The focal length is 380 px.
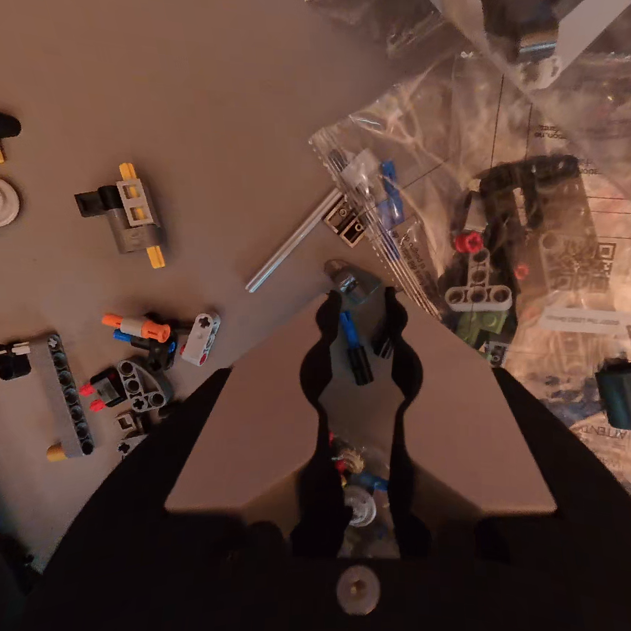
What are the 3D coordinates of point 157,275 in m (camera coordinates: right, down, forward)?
(-0.064, -0.016, 0.169)

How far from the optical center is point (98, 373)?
7.02 inches

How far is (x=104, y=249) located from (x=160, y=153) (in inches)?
1.82

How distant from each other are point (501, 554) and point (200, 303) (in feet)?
0.471

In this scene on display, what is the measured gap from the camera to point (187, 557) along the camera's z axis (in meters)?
0.058

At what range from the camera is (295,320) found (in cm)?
11.4

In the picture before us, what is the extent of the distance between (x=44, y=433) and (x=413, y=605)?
19.4 centimetres

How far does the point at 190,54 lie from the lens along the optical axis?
156 mm

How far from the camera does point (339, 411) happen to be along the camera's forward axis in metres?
0.166

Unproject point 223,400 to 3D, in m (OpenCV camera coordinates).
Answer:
(-0.020, 0.019, 0.087)

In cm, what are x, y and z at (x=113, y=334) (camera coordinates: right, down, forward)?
(-8.5, 0.9, 17.5)

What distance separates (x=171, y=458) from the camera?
74 millimetres

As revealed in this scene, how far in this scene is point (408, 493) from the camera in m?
0.070

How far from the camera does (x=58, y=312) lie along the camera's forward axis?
17.7 cm

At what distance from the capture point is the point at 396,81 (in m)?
0.145
